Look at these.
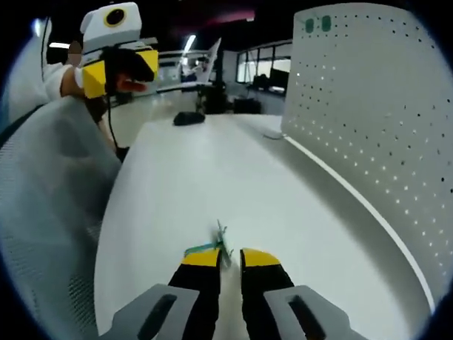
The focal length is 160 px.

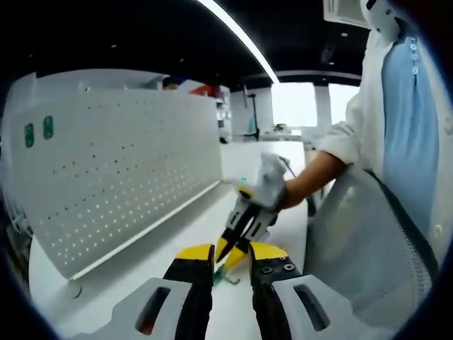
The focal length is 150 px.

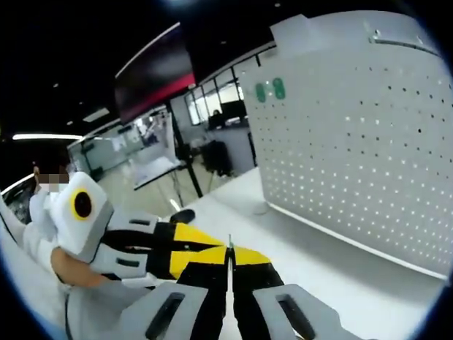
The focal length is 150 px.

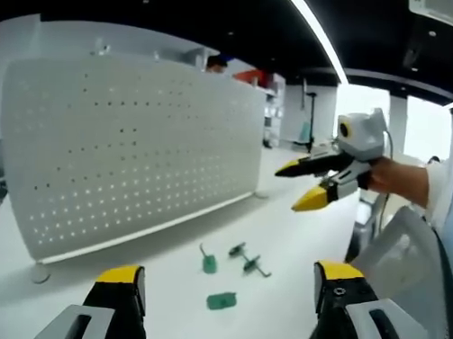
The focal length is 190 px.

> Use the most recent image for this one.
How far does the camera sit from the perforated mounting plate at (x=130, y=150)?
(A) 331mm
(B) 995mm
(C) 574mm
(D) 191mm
(A)
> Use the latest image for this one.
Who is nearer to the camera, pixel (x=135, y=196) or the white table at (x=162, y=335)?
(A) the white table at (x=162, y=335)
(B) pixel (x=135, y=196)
(A)
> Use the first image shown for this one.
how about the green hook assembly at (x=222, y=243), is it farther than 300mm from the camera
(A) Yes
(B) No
(B)
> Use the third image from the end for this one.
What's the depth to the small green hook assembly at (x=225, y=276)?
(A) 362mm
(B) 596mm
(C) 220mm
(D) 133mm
(C)
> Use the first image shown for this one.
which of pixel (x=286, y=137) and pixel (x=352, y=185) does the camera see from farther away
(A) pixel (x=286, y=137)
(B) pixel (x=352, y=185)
(A)
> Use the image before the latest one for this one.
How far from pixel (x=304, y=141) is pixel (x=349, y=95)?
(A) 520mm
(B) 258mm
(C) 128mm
(C)
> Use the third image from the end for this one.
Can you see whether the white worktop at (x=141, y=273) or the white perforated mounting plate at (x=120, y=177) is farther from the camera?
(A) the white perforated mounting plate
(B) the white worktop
(A)
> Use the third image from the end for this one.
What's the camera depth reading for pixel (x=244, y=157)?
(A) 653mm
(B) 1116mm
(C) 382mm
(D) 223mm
(B)
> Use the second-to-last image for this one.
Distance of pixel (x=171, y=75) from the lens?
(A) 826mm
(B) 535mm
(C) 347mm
(B)
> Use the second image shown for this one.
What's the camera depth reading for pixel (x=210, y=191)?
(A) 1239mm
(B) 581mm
(B)
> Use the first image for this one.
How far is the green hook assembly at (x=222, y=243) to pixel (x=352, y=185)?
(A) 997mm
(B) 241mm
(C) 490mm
(B)
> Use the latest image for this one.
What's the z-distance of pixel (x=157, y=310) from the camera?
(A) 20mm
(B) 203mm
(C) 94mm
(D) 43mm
(B)
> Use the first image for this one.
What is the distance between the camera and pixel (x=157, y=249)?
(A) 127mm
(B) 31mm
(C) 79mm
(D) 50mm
(A)
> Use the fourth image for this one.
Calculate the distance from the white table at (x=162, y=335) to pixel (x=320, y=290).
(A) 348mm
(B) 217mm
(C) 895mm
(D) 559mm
(B)
